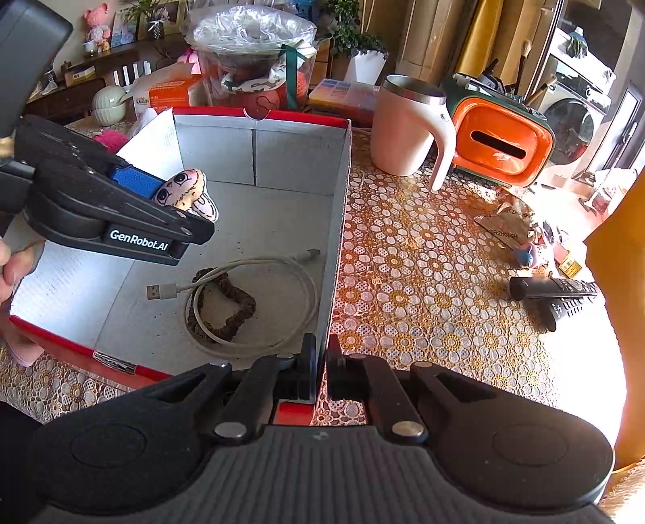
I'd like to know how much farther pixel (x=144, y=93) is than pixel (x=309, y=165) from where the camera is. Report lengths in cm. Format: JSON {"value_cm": 10}
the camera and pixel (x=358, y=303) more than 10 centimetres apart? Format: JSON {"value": true}
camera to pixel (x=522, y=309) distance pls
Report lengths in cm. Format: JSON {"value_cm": 30}
